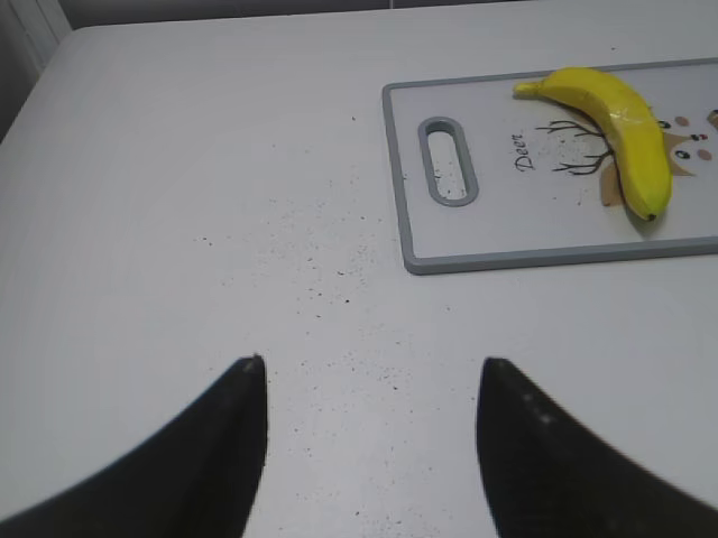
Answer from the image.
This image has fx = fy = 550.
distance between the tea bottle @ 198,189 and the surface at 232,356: not found
the surface at 503,426 camera range: 10.0 centimeters
the surface at 356,84 depth estimate: 55.5 centimeters
